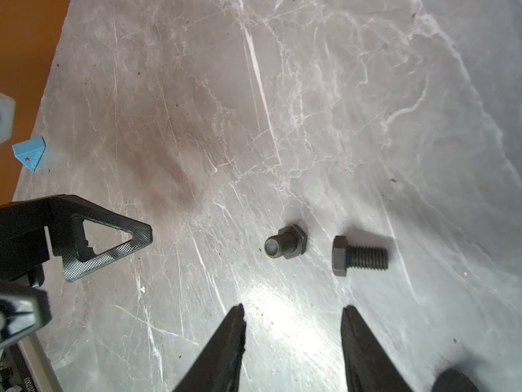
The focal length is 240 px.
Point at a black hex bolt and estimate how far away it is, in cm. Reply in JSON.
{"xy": [364, 257], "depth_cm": 14.8}
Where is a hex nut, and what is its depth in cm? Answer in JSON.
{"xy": [294, 229], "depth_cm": 17.6}
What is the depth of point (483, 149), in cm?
13.7
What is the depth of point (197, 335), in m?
0.219
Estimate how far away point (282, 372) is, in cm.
18.0
